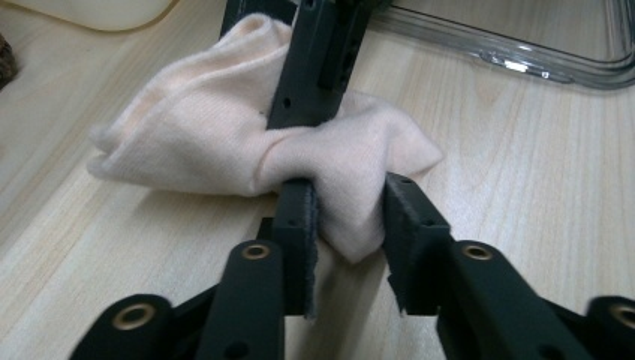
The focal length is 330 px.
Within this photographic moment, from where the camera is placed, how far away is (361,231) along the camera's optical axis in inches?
3.38

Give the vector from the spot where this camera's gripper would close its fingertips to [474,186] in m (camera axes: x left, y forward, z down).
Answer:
(-0.050, 0.010, -0.005)

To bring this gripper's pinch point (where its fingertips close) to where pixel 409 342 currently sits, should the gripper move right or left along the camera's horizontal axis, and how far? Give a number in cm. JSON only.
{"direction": "right", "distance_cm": 1.9}

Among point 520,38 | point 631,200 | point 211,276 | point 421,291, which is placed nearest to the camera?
point 421,291

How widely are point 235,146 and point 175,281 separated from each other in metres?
0.053

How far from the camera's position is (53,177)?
0.116 meters

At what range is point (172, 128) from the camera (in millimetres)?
75

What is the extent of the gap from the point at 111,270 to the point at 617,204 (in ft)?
0.605

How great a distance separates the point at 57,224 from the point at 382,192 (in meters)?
0.108

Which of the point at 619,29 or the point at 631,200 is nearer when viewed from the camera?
the point at 631,200

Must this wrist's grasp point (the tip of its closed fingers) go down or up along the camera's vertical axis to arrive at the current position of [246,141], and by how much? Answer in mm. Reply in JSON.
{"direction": "up", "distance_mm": 17}

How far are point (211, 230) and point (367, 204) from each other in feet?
0.189

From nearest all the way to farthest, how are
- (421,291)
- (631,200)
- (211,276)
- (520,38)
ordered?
(421,291)
(211,276)
(631,200)
(520,38)

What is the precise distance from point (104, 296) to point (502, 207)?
139 mm

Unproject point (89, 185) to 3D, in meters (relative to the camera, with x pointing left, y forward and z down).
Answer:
(0.082, 0.115, 0.002)

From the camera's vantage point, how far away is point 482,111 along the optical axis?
139mm

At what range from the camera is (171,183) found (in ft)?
0.278

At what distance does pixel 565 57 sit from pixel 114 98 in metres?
0.201

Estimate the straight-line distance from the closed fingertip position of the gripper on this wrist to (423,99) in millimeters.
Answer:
61

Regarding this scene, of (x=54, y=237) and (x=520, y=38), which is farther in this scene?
(x=520, y=38)

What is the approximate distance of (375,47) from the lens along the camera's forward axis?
0.152 meters

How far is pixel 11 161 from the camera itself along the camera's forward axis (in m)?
0.117

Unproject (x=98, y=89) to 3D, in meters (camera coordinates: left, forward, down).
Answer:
(0.090, 0.133, -0.038)

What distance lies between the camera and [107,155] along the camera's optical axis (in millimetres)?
79

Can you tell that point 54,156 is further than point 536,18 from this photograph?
No

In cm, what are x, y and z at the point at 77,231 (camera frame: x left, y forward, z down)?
(8.1, 10.8, 1.7)

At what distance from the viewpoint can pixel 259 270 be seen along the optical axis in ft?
0.192
